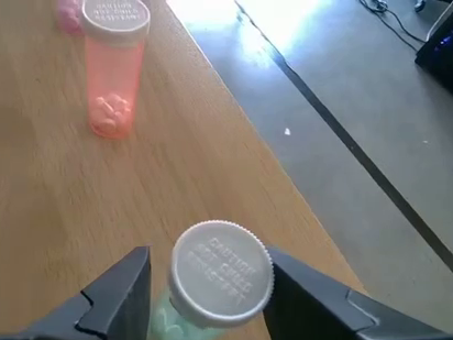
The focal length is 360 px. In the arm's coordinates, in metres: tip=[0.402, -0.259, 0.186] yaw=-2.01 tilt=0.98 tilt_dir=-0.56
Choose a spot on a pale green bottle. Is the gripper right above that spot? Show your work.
Pale green bottle: at (209, 288)
Where the gripper would land: (210, 259)
Error right in the image ≈ -0.007 m
Error up in the image ≈ -0.018 m
Image right, in the arm's axes = (cos(yaw), sin(yaw)) = (cos(-2.01), sin(-2.01)) = (-0.425, -0.905)
Image up, in the arm's axes = (-sin(yaw), cos(yaw)) = (0.905, -0.425)
Move = error right * image right + error up * image up = -0.007 * (-0.425, -0.905) + (-0.018) * (0.905, -0.425) = (-0.013, 0.014) m
Target = tip + move = (0.402, -0.259) + (-0.013, 0.014) = (0.389, -0.245) m
Length of the move = sqrt((-0.013)^2 + 0.014^2) = 0.019 m
Lined up (within 0.02 m)? 0.019 < 0.02, so yes
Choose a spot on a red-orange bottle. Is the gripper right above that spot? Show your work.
Red-orange bottle: at (113, 67)
Where the gripper would land: (210, 259)
Error right in the image ≈ -0.038 m
Error up in the image ≈ 0.081 m
Image right, in the arm's axes = (cos(yaw), sin(yaw)) = (cos(-2.01), sin(-2.01)) = (-0.425, -0.905)
Image up, in the arm's axes = (-sin(yaw), cos(yaw)) = (0.905, -0.425)
Move = error right * image right + error up * image up = -0.038 * (-0.425, -0.905) + 0.081 * (0.905, -0.425) = (0.089, 0.000) m
Target = tip + move = (0.402, -0.259) + (0.089, 0.000) = (0.491, -0.259) m
Length of the move = sqrt(0.089^2 + 0.000^2) = 0.089 m
Lined up (within 0.02 m)? 0.089 >= 0.02, so no
